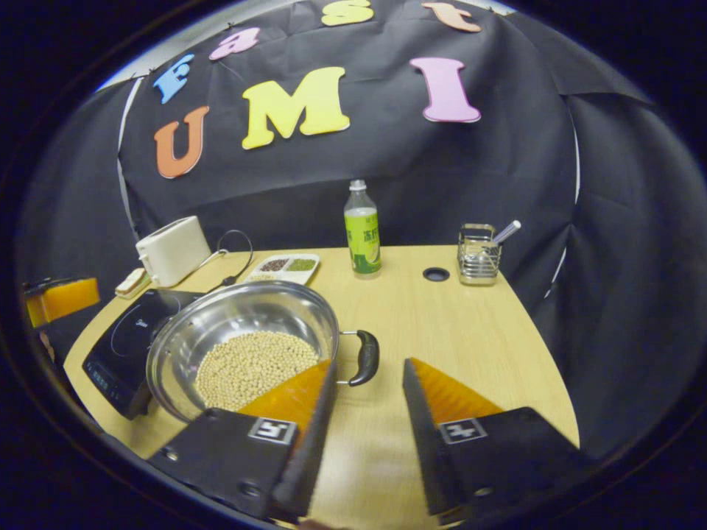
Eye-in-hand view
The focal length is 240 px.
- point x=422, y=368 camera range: 12.1 centimeters.
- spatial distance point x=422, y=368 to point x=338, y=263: 45.5 centimeters.
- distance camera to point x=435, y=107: 50.0 centimeters.
